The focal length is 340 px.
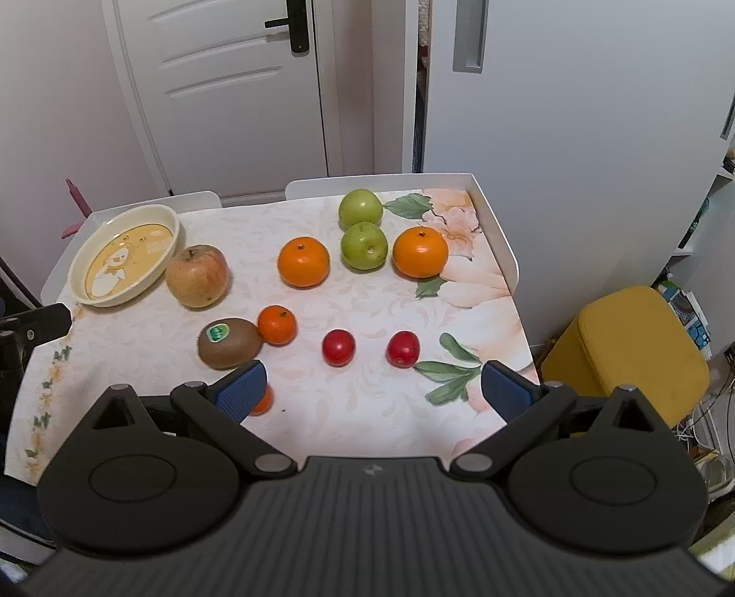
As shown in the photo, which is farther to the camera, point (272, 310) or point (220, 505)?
point (272, 310)

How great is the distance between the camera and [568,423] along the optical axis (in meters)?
0.075

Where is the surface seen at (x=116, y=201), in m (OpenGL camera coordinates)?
(-1.001, 0.318, -1.048)

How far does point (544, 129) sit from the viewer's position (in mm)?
491

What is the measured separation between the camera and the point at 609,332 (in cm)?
68.9

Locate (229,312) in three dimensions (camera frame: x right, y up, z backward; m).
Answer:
(-0.157, -0.034, -0.359)

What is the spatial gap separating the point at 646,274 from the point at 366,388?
105.4 cm

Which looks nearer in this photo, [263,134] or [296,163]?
[263,134]

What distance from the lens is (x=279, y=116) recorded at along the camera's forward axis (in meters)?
1.197

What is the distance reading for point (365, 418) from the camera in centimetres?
28.2

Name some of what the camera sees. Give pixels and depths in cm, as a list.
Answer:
- small orange [277, 325]: 31.4 cm
- kiwi [230, 343]: 29.5 cm

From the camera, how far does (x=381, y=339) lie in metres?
0.335

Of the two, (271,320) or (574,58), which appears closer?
(271,320)

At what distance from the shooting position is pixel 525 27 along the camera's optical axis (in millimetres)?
357

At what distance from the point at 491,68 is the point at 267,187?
3.985ft

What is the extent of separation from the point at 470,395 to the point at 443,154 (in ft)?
1.288

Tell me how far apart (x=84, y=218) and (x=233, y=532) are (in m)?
1.293

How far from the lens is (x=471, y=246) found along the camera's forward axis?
1.380 feet
